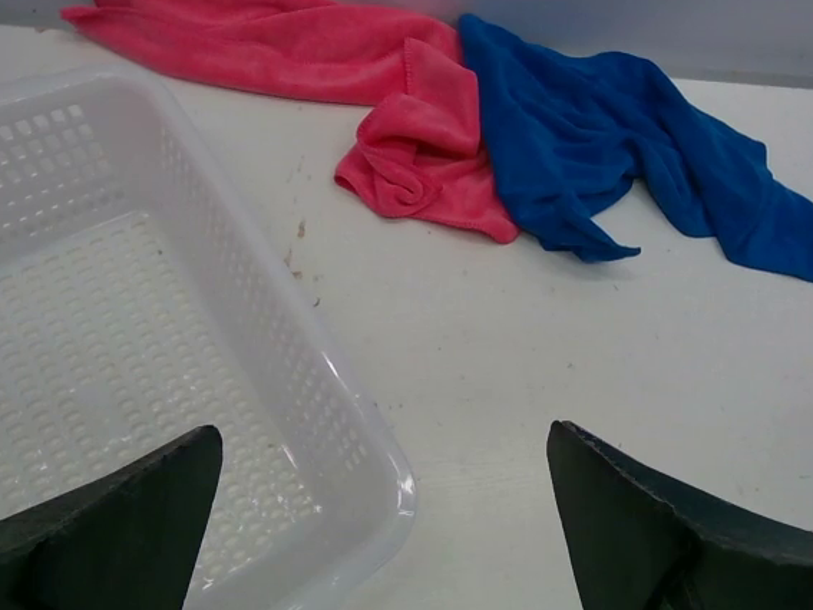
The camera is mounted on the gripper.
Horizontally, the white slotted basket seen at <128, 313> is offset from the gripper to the left.
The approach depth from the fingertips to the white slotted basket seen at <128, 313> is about 195 mm.
